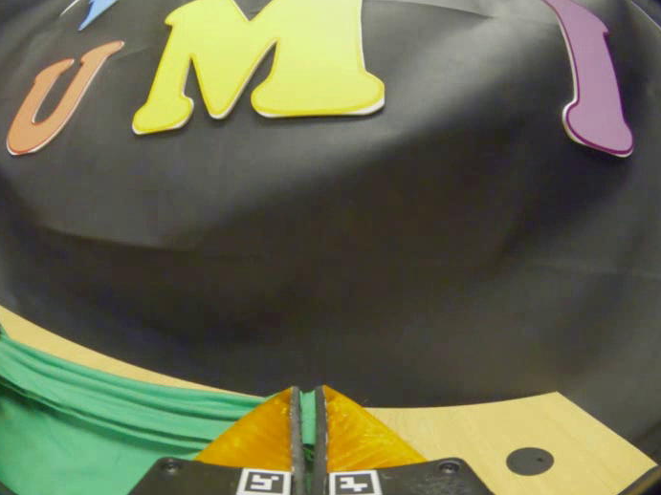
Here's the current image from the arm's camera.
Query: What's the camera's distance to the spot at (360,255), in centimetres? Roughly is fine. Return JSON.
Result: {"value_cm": 30}
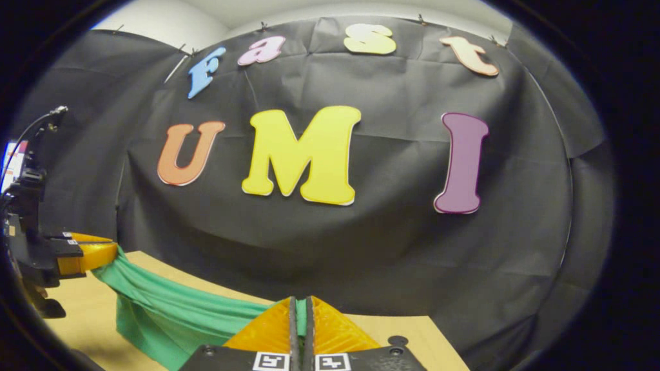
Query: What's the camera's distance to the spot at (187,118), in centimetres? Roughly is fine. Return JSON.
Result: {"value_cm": 68}
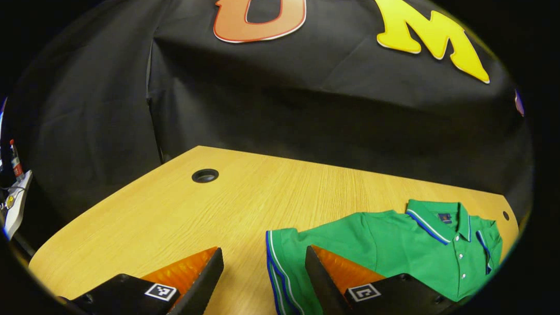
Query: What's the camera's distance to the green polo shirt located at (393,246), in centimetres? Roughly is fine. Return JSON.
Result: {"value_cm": 14}
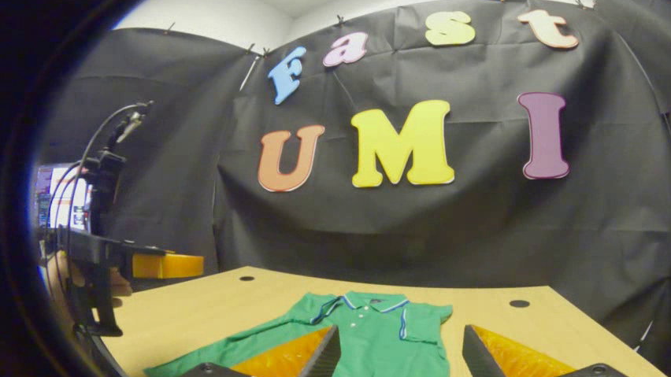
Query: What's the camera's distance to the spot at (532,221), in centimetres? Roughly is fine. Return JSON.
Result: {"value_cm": 53}
